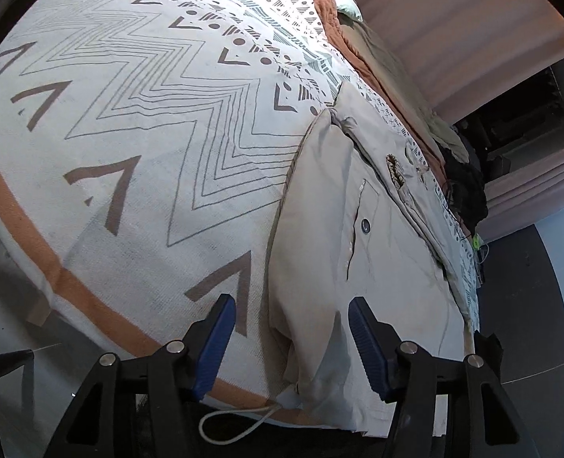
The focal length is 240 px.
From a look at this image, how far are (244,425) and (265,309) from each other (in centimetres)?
6.9

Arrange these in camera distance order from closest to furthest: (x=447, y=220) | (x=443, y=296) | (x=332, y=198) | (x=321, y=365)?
(x=321, y=365)
(x=332, y=198)
(x=443, y=296)
(x=447, y=220)

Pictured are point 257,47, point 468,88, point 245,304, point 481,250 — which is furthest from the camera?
point 481,250

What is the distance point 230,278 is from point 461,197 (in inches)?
45.49

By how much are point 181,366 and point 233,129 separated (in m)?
0.149

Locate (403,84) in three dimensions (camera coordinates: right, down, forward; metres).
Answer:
(0.659, -0.805, 1.042)

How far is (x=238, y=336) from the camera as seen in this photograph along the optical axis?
0.110 meters

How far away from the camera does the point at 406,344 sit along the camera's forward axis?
0.070m

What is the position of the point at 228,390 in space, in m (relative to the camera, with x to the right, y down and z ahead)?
(-0.027, 0.079, 0.099)

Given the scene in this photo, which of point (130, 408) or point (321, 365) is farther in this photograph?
point (321, 365)

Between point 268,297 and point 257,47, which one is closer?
point 268,297

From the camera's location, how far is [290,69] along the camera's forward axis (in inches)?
11.20

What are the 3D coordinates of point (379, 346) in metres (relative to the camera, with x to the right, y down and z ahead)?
(0.034, 0.041, 0.073)

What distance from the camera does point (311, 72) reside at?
0.348 m

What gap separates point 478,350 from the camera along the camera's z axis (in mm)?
529

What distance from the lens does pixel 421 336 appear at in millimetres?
232

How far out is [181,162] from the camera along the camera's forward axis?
0.120 m

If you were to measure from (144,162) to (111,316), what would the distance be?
74mm

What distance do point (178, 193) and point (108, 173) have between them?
0.124 ft

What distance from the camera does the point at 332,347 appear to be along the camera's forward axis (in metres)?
0.107

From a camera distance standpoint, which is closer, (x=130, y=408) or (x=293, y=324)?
(x=130, y=408)

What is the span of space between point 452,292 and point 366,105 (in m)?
0.480

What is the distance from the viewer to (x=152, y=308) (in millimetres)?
89
